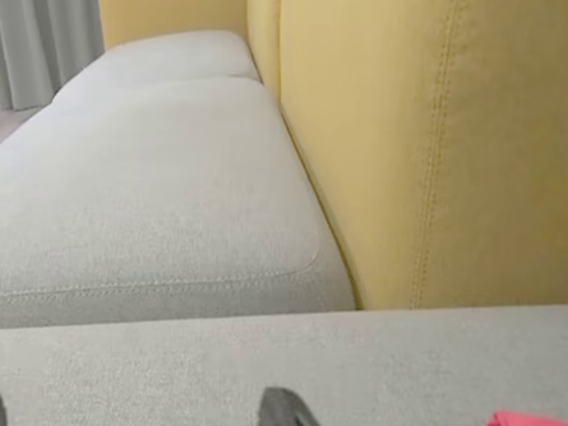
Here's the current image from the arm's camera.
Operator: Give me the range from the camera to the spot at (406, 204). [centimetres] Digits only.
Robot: 58.3
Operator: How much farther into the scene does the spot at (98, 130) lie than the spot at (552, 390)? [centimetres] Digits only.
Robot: 72.5
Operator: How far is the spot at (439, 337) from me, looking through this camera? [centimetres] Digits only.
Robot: 42.1
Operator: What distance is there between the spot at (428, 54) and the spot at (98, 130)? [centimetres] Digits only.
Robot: 68.1
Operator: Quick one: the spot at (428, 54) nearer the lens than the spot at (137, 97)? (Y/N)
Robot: Y
